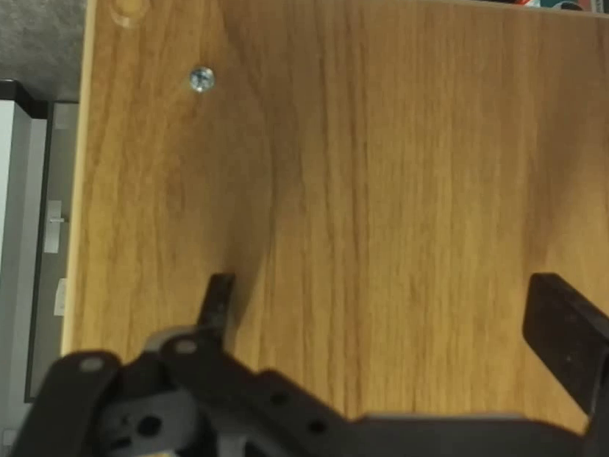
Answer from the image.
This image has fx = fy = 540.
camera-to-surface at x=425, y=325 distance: 17.5 centimeters
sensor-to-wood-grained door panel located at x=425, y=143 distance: 17.9 centimeters
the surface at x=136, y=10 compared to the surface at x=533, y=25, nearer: the surface at x=136, y=10
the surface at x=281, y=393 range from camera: 9.3 centimeters
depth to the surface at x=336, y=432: 8.4 centimeters
